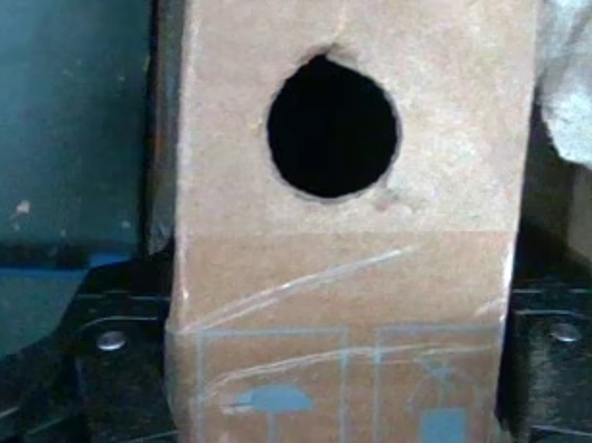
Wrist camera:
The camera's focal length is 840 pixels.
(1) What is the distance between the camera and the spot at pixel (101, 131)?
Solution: Somewhere near 263 mm.
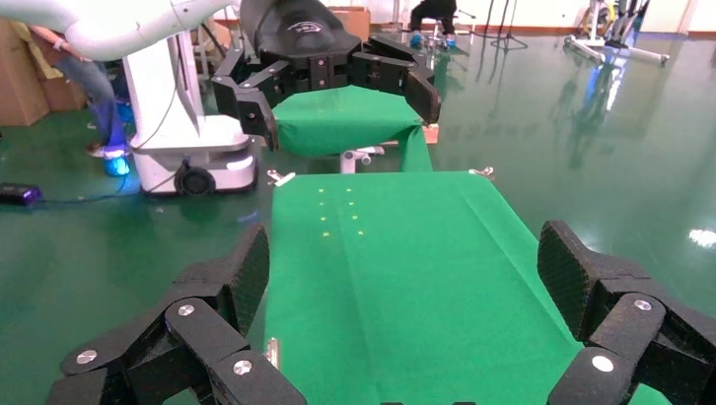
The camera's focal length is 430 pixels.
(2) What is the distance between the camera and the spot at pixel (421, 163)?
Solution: Somewhere near 1449 mm.
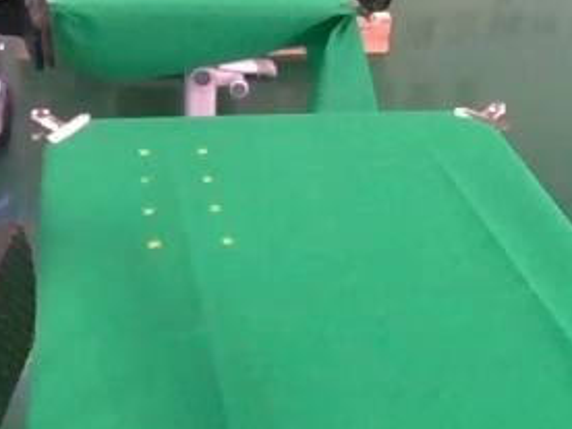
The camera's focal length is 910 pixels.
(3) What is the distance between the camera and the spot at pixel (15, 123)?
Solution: Somewhere near 2085 mm.
